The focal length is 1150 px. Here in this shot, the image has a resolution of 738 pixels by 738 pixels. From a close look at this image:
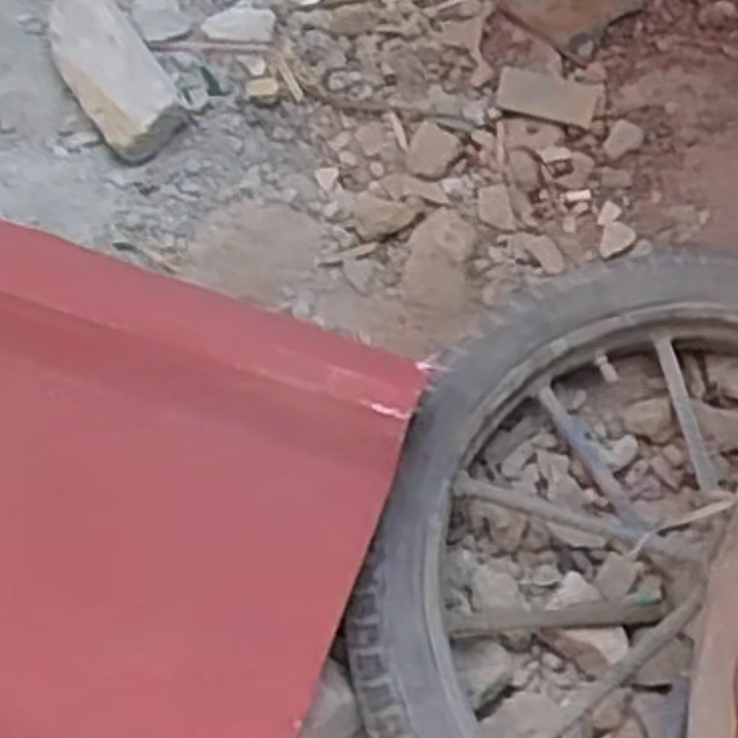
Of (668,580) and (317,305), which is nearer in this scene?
(668,580)

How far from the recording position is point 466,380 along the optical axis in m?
0.895

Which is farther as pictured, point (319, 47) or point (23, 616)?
point (319, 47)

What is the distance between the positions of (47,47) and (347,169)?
1.075ft

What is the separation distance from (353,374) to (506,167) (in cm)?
34.9

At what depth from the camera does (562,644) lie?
0.890 meters

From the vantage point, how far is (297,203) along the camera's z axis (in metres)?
1.058

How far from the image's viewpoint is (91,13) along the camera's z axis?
42.41 inches

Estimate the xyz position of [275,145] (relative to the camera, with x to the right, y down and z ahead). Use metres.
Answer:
(-0.090, -0.215, 1.098)

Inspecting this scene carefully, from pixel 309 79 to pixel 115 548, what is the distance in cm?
53.1

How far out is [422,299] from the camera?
3.294 ft

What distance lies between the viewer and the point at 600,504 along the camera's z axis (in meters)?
0.927

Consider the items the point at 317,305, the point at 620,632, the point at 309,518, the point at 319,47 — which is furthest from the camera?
the point at 319,47

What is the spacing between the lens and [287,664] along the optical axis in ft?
2.436

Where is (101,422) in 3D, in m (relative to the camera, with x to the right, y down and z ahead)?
(-0.191, 0.038, 0.828)

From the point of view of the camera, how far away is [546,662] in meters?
0.890

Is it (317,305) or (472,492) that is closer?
(472,492)

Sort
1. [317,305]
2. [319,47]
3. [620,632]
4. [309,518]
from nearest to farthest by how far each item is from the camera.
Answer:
[309,518] → [620,632] → [317,305] → [319,47]

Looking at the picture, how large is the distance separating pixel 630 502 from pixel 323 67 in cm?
51.7

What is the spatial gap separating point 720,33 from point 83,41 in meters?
0.625

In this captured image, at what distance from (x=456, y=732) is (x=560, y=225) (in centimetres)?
46.4

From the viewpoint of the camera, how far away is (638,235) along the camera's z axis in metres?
1.031

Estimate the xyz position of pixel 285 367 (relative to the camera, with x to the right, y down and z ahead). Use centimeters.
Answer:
(-5.8, -0.1, 80.9)
